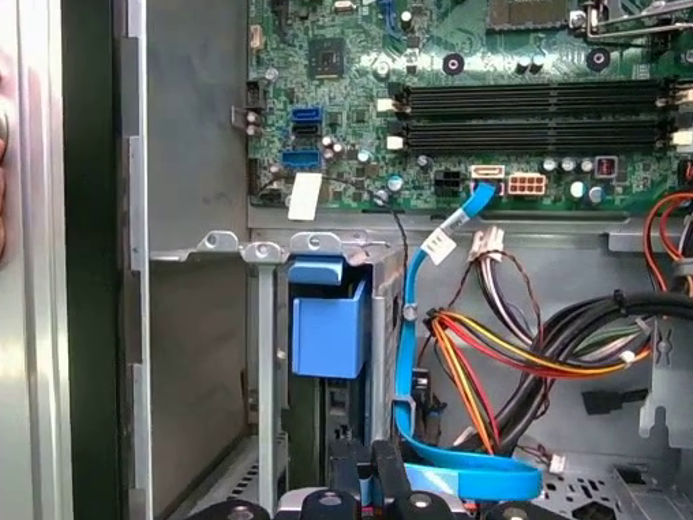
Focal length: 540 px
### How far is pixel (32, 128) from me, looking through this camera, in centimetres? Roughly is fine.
37 cm

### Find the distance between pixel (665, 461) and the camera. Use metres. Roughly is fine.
0.31 m

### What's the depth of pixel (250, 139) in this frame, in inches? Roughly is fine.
13 in

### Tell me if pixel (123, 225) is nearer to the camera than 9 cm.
no

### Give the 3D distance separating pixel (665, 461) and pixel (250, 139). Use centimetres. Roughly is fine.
30 cm

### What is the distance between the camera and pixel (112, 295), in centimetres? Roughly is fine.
17 cm

